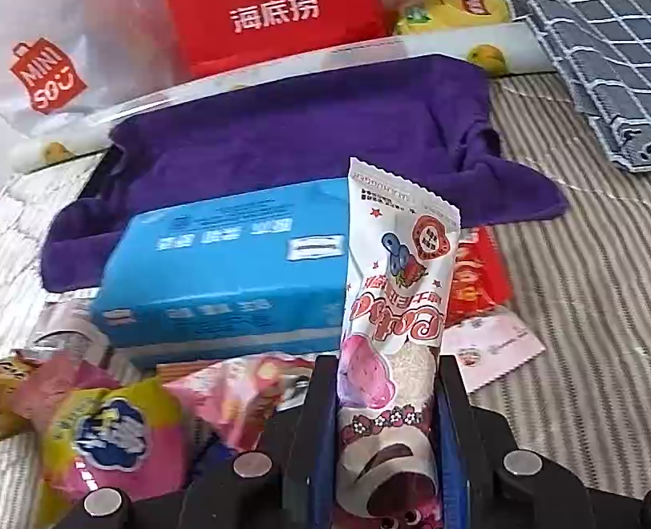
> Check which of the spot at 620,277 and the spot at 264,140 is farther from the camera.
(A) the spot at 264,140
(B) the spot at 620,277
(A)
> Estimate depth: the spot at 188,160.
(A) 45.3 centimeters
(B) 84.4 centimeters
(A)
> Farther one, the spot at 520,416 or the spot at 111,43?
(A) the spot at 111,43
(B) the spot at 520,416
(A)
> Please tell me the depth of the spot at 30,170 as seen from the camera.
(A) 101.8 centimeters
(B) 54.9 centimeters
(B)
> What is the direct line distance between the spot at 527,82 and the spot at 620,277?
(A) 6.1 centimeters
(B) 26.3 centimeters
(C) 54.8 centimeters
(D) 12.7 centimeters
(B)
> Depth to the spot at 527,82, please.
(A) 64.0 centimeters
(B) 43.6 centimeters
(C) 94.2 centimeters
(B)
